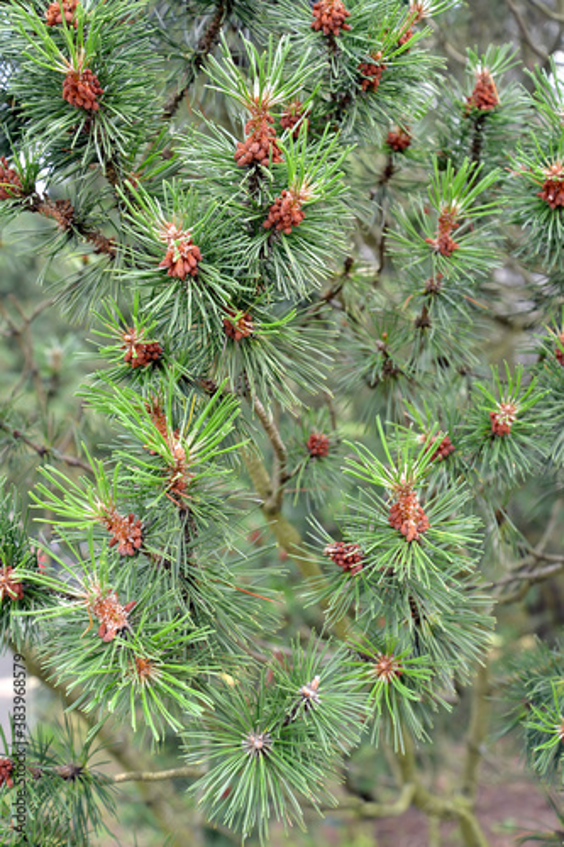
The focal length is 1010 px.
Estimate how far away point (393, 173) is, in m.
0.809
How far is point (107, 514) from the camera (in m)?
0.592
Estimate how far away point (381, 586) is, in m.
0.669
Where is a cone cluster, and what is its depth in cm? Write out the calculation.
Pixel: (176, 451)
Opposite edges: (156, 400), (183, 507)
Size in pixels = sqrt((183 - 156)^2 + (507 - 400)^2) = 110 px
True size: about 6.4 cm
Distance from the camera = focal length * true size / size in pixels = 1010 * 6.4 / 110 = 58.8 cm
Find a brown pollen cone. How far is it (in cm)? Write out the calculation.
Pixel: (409, 514)
Opposite edges: (400, 487), (415, 539)
Size in pixels = sqrt((415 - 400)^2 + (539 - 487)^2) = 54 px
True size: about 3.4 cm
Distance from the camera = focal length * true size / size in pixels = 1010 * 3.4 / 54 = 63.6 cm
